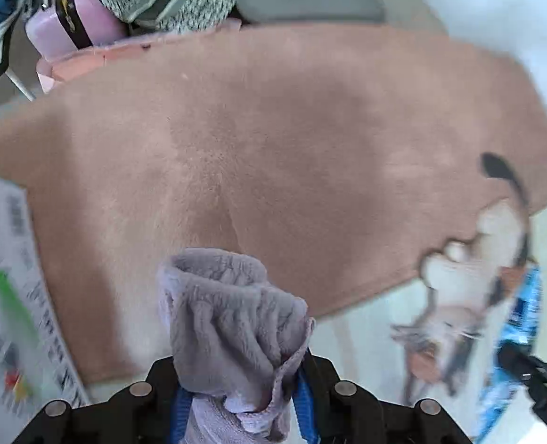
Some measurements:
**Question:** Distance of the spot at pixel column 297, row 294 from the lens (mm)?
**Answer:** Approx. 217mm.

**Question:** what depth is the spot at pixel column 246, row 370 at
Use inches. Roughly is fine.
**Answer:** Approx. 3in.

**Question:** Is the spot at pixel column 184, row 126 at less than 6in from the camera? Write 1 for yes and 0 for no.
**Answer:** 0

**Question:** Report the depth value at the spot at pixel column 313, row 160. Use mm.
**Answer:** Approx. 229mm.

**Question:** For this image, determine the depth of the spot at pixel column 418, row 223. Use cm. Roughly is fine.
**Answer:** Approx. 25cm.

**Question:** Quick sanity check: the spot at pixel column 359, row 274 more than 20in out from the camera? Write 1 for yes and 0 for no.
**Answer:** 0

